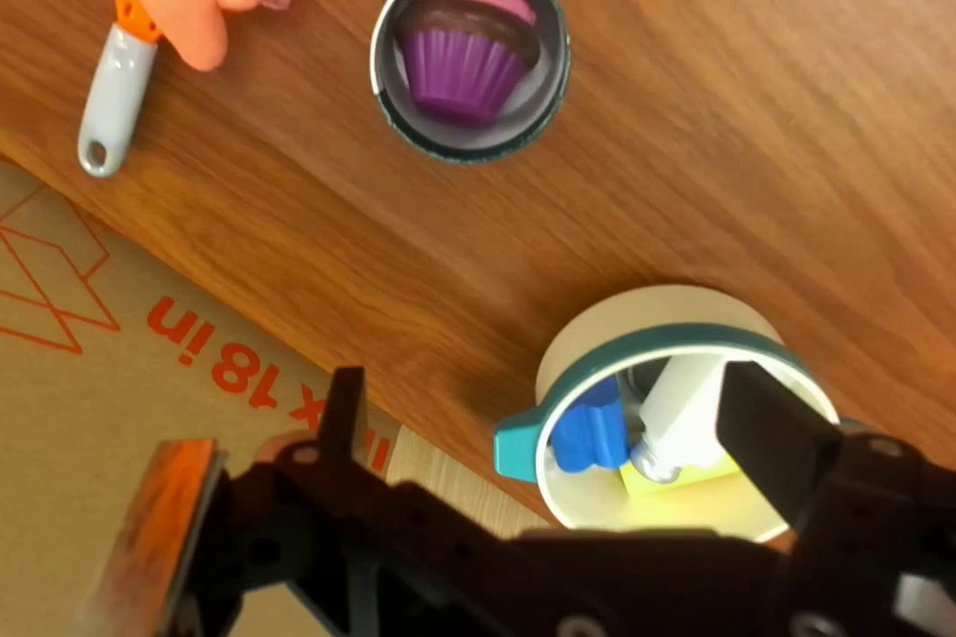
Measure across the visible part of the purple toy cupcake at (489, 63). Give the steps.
Physical size ~ 4.4 cm
Opposite edges: (404, 63), (536, 63)
Size in pixels = 536 - 404 = 132 px
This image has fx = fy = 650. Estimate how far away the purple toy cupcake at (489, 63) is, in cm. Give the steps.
Depth = focal length * physical size / size in pixels = 650 * 4.4 / 132 = 21.7 cm
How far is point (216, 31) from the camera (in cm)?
22.5
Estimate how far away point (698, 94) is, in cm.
26.2
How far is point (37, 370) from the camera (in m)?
0.29
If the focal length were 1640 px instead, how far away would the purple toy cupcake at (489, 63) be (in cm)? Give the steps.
Depth = focal length * physical size / size in pixels = 1640 * 4.4 / 132 = 54.7 cm
